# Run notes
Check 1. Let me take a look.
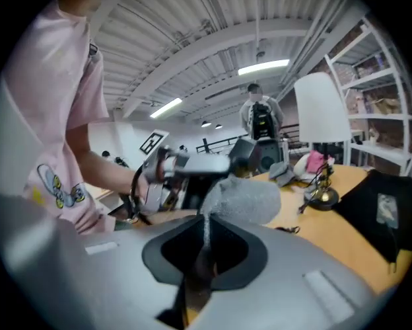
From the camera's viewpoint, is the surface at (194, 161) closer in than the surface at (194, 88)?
yes
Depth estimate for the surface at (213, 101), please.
378 centimeters
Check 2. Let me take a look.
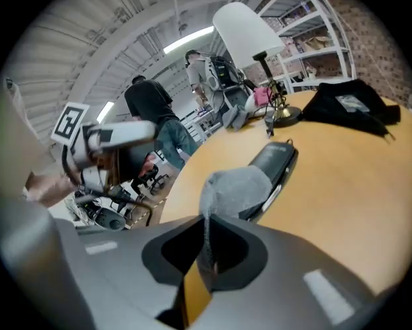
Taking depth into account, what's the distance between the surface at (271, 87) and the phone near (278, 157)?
27 centimeters
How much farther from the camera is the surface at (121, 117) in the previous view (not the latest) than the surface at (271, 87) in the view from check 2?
217 centimeters
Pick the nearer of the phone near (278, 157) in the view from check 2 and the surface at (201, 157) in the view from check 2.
the phone near (278, 157) in the view from check 2
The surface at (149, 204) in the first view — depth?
14 centimeters
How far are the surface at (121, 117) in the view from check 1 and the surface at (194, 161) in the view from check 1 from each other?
380 centimeters
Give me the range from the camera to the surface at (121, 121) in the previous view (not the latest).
240 centimeters
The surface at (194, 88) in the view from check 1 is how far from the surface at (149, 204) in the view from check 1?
395 centimeters
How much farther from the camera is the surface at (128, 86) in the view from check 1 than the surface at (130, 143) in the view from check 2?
159 centimeters
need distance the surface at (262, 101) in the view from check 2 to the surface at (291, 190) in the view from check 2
43 centimeters
